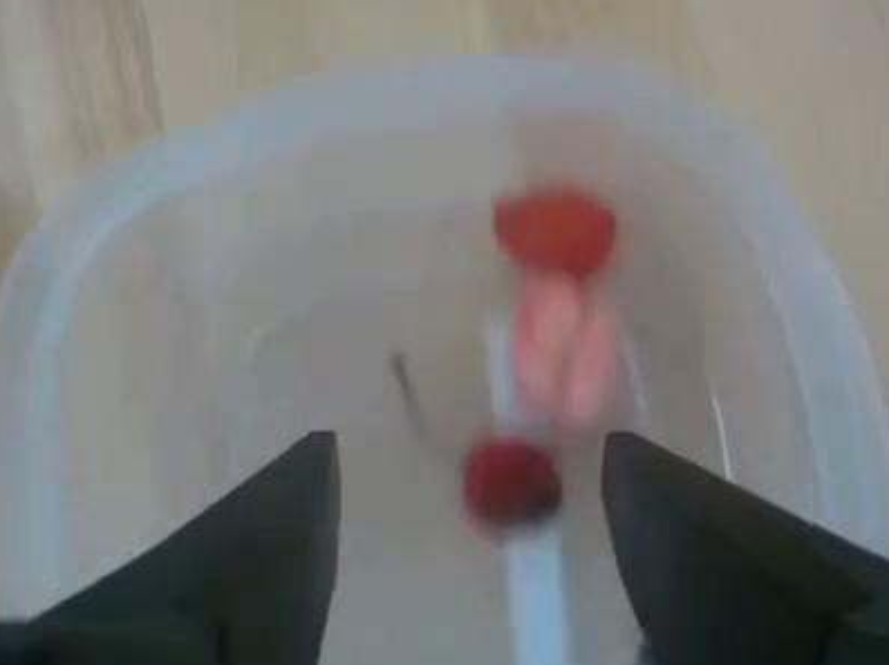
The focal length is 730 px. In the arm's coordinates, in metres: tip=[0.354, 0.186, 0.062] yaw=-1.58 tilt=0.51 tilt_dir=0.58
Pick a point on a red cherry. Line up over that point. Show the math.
Red cherry: at (511, 473)
Going straight down, the gripper lands at: (529, 445)
Gap right in the picture: about -0.003 m
Gap up in the picture: about -0.005 m
Picture right, in the arm's axes = (cos(yaw), sin(yaw)) = (cos(-1.58), sin(-1.58)) = (-0.009, -1.000)
Picture up, in the arm's axes = (-sin(yaw), cos(yaw)) = (1.000, -0.009)
Move = gap right * picture right + gap up * picture up = -0.003 * (-0.009, -1.000) + (-0.005) * (1.000, -0.009) = (-0.005, 0.003) m
New position = tip + move = (0.354, 0.186) + (-0.005, 0.003) = (0.349, 0.189) m
Distance to move = sqrt((-0.005)^2 + 0.003^2) = 0.006 m
Already lined up (within 0.02 m)? 0.006 < 0.02, so yes
